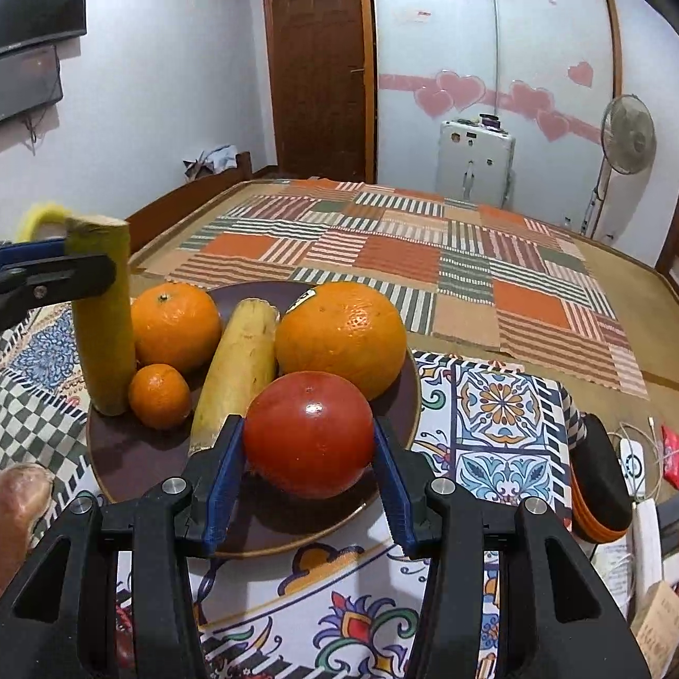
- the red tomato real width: 0.04 metres.
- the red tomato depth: 0.10 metres.
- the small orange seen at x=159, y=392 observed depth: 0.15 metres.
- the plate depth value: 0.15 metres.
